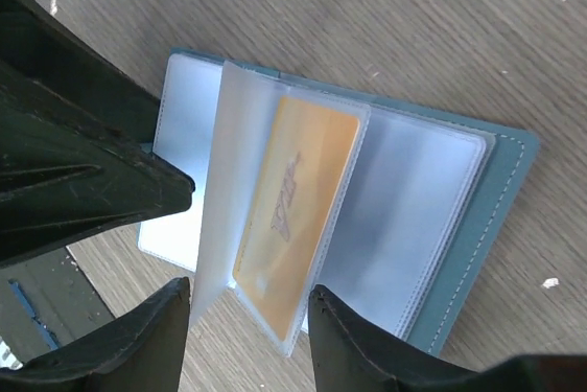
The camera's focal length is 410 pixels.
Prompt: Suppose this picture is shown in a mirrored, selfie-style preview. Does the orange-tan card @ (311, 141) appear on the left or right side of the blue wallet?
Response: right

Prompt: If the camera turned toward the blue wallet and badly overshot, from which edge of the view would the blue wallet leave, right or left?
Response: left

